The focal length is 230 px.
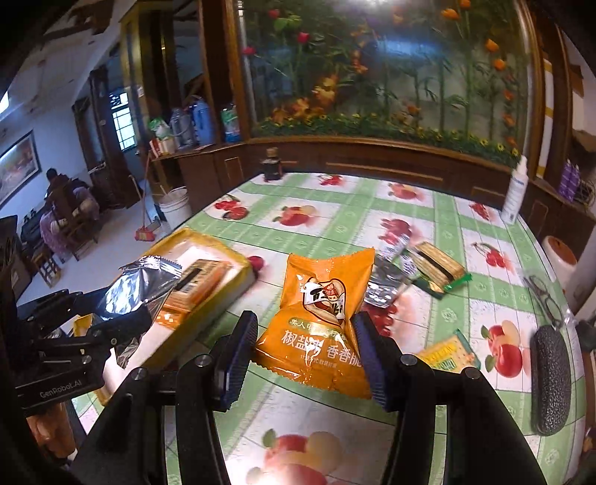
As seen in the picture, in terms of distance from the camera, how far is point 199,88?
1.415m

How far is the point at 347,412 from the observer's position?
18.2 cm

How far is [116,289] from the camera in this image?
0.474ft

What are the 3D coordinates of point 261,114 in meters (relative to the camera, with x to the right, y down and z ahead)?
(-0.281, -0.943, 1.291)

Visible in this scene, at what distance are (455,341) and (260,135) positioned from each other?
1.515 metres

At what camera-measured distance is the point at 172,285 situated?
15.7cm

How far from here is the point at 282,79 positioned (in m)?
1.079

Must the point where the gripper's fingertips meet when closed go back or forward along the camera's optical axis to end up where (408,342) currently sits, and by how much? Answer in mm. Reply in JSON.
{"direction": "forward", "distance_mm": 103}

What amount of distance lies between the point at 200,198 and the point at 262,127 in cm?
74.1

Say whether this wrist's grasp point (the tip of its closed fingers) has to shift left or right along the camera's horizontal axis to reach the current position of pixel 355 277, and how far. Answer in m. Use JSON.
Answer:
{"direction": "right", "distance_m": 0.028}

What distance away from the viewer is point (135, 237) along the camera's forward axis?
196.5 cm

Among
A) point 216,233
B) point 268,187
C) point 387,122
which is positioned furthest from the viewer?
point 387,122

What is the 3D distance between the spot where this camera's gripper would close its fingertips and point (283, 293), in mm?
22

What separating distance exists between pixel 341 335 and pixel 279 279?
22.9cm

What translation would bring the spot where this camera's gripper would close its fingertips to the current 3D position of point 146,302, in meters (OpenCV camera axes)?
(-0.119, -0.002, 0.011)

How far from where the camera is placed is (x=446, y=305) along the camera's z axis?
26.3 cm

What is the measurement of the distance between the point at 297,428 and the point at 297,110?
4.651 ft

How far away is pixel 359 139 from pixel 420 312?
1100 mm

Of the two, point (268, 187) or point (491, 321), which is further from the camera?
point (268, 187)

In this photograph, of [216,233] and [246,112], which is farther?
[246,112]

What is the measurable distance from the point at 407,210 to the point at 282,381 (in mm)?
416

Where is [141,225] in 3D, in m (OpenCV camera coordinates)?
(-1.939, -0.376, 2.224)

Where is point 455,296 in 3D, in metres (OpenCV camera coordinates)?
(0.215, 0.055, 0.272)

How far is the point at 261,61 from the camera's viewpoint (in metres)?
1.027

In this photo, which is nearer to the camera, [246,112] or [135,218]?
[246,112]

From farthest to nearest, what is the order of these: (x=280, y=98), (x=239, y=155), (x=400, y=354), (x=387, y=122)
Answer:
1. (x=239, y=155)
2. (x=280, y=98)
3. (x=387, y=122)
4. (x=400, y=354)

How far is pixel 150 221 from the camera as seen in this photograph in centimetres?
204.7
